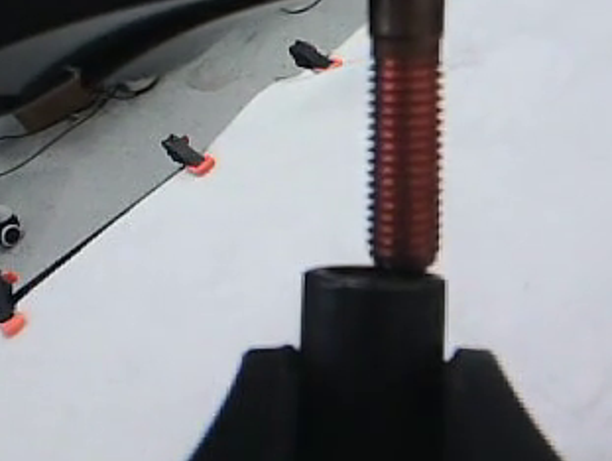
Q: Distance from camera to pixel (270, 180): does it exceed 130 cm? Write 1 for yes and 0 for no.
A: 0
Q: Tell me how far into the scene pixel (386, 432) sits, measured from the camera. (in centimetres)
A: 11.1
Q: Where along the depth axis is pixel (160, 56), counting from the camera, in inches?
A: 5.3
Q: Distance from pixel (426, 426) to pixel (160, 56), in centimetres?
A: 6.2
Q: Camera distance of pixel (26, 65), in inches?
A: 4.8
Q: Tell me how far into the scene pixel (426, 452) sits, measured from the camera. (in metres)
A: 0.113
